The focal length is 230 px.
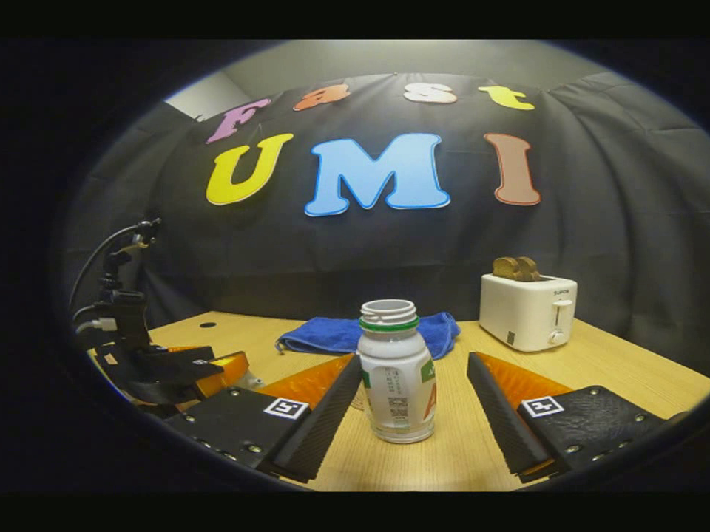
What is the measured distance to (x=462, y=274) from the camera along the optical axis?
1.609ft

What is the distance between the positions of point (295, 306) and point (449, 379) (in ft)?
1.558

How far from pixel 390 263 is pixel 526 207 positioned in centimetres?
39.6

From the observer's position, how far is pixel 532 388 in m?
0.064

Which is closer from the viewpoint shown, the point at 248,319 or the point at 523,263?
the point at 523,263

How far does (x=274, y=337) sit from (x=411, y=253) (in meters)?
0.400

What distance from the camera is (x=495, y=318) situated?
372mm

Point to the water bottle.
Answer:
[396, 369]

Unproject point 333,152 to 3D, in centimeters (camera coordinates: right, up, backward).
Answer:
(-7.6, 34.5, -52.1)

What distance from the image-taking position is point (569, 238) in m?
0.383

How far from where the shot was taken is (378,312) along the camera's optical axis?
14.5cm

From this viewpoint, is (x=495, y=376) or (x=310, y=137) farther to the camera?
(x=310, y=137)

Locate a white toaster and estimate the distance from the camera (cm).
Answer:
(528, 309), 27.0 cm

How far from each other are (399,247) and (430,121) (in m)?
0.418

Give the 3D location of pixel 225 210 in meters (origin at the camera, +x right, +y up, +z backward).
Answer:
(-0.461, 0.225, -0.639)

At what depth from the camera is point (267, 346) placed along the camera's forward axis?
43.4cm

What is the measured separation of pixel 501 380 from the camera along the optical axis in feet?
0.268

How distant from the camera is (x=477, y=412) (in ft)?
0.542

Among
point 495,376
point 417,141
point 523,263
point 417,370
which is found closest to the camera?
point 495,376
